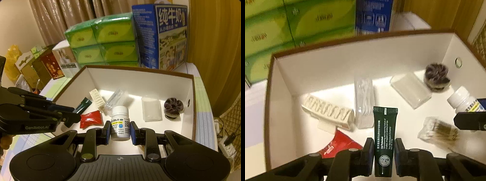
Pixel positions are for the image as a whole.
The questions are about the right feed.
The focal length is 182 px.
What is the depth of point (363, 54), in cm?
29.0
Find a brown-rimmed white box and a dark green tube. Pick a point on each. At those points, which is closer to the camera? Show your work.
Brown-rimmed white box: pixel (466, 46), depth ≈ 30.5 cm
Dark green tube: pixel (384, 135), depth ≈ 12.9 cm
Depths: 12.9 < 30.5
Closer: dark green tube
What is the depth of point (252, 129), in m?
0.274
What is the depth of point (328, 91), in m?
0.332
